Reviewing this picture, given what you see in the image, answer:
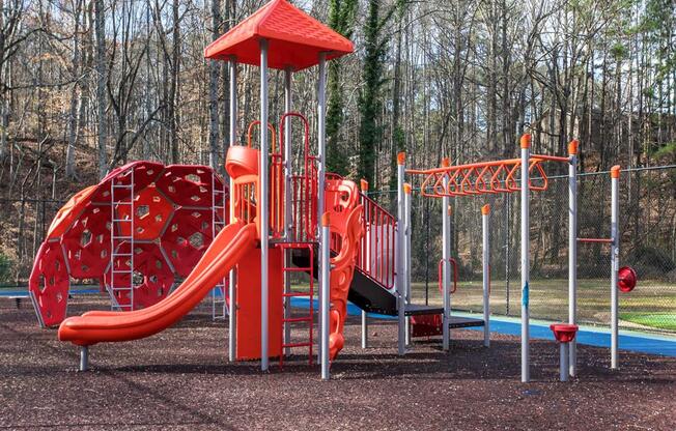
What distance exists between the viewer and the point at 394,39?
125ft

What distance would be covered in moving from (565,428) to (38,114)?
96.5 ft

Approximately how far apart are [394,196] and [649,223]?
980 cm

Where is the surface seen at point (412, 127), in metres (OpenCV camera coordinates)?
(4.26, -5.04, 41.59)

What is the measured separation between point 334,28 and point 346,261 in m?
18.8

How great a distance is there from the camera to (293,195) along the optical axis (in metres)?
9.78

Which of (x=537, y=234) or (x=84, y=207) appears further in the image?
(x=537, y=234)

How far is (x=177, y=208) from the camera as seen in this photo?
579 inches

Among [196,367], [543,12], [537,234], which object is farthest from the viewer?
[543,12]

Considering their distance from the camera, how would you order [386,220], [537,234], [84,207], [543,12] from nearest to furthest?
[386,220]
[84,207]
[537,234]
[543,12]

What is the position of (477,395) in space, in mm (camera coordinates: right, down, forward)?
(1382, 1782, 7164)

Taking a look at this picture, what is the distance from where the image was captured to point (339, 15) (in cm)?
2598

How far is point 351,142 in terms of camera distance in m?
37.3

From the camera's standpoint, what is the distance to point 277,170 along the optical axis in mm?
9141

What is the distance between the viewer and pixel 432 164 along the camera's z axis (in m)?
41.8

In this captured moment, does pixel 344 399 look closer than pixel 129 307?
Yes

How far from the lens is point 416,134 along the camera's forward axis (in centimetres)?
4491

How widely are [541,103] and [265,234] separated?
3200 cm

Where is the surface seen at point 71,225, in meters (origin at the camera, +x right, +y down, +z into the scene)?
(-4.78, 0.18, 12.94)

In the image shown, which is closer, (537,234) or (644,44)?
(537,234)

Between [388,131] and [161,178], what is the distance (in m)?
27.9

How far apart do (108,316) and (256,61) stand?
3862mm

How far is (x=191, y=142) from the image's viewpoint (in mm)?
33969
